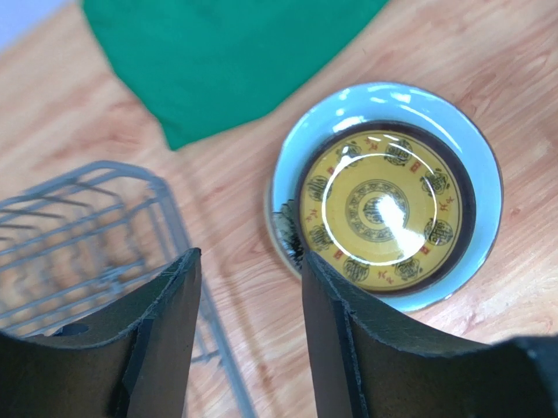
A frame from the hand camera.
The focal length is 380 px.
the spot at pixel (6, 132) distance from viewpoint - 14.6 in
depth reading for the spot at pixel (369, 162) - 13.4 in
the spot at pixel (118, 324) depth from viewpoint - 2.9 in
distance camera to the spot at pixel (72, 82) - 14.8 in
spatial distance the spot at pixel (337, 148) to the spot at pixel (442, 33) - 6.6 in
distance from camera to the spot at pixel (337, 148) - 13.3 in
